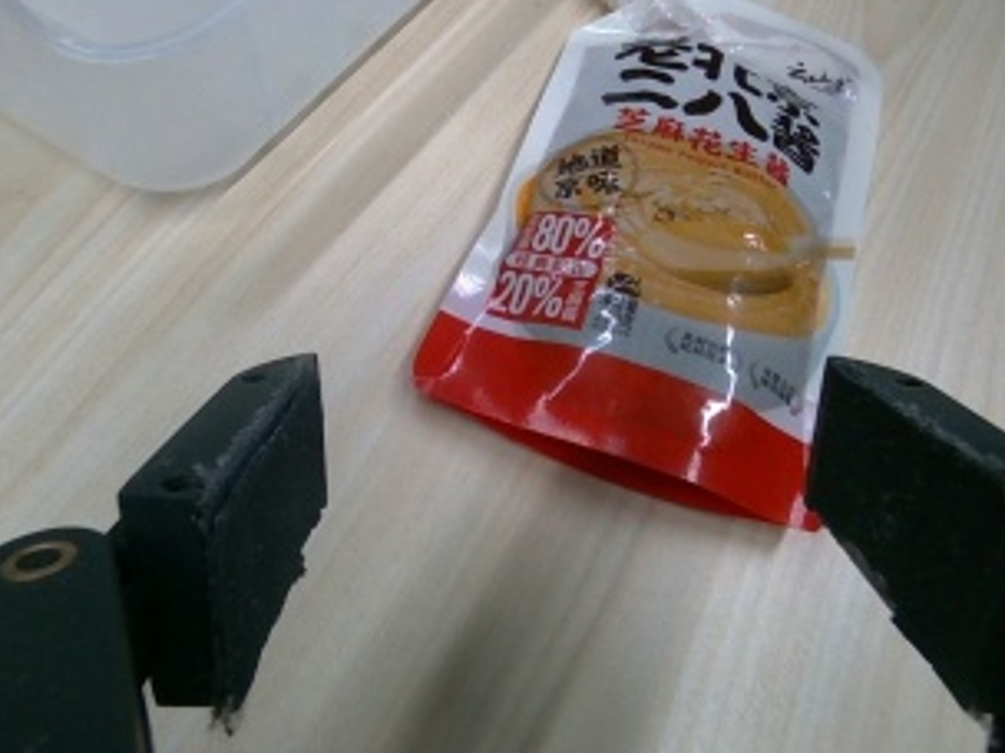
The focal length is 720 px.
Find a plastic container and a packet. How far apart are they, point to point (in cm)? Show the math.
Plastic container: at (157, 61), depth ≈ 12.8 cm
Packet: at (636, 331), depth ≈ 15.1 cm
Difference in the image plane ≈ 10.2 cm
Depth difference = 15.1 − 12.8 = 2.3 cm
Distance = √(difference in the image plane² + depth difference²) = √(10.2² + 2.3²) = 10.5 cm
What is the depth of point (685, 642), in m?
0.143
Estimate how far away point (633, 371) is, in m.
0.148
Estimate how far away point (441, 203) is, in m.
0.184
